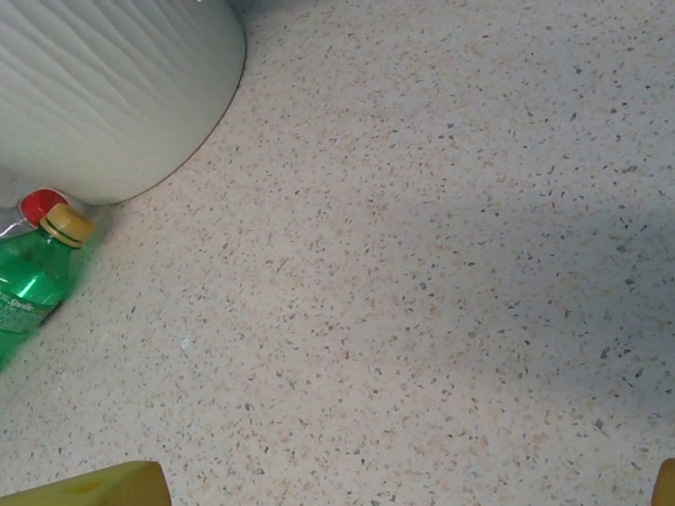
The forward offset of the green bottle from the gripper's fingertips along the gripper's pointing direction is 26.3 centimetres.
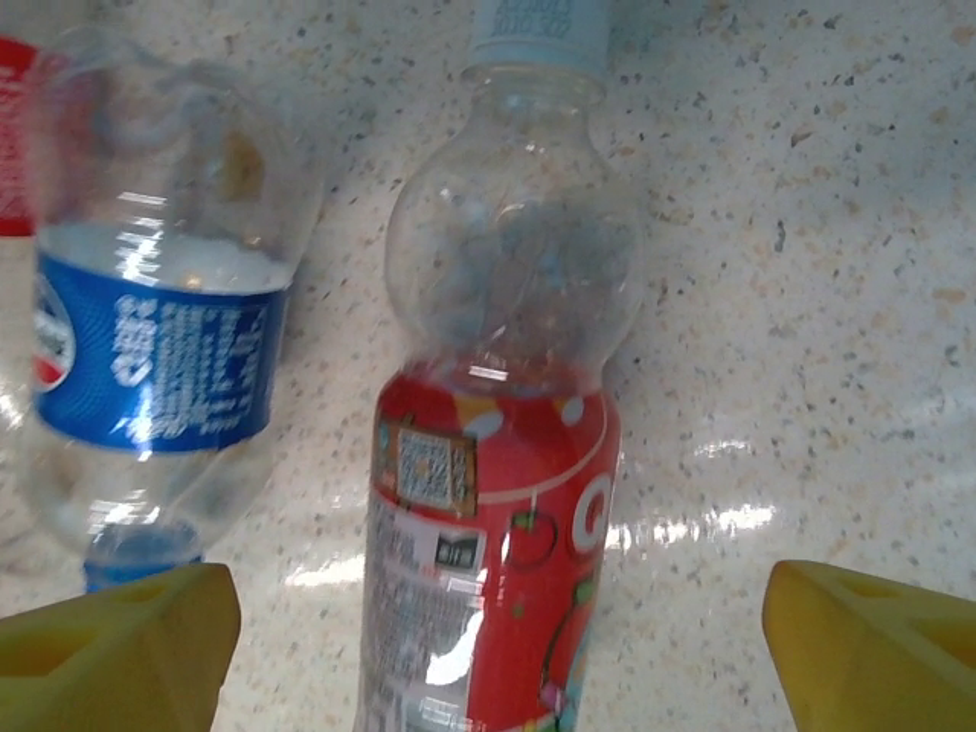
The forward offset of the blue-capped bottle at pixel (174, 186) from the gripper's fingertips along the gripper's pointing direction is 6.3 centimetres.
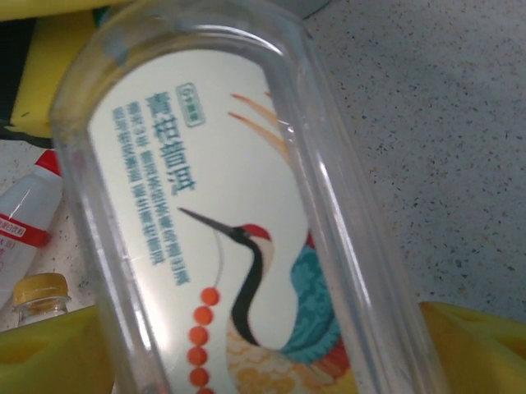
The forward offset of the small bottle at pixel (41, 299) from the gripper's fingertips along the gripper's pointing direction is 8.8 centimetres.
